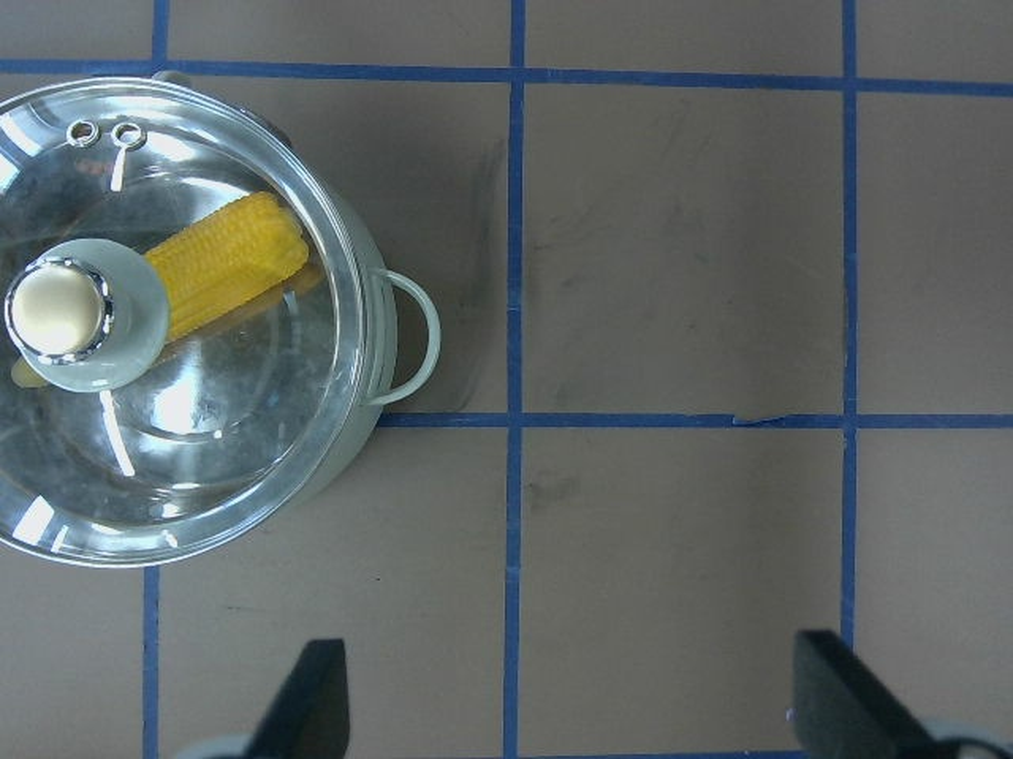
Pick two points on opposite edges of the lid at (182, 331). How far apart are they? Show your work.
Actual size: about 23.7 cm
Opposite edges: (182, 87), (182, 557)
Size in pixels = 557 - 87 = 470 px
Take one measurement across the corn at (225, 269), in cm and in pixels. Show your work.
Actual size: about 5.1 cm
Opposite edges: (198, 221), (244, 302)
Size in pixels = sqrt((244 - 198)^2 + (302 - 221)^2) = 93 px
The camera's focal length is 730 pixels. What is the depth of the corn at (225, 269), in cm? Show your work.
Distance from the camera = focal length * actual size / size in pixels = 730 * 5.1 / 93 = 40.0 cm
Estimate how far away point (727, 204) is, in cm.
51.0
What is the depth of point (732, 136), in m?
0.51
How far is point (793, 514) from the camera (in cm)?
51.3
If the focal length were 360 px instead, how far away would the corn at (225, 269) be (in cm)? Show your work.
Distance from the camera = focal length * actual size / size in pixels = 360 * 5.1 / 93 = 19.7 cm
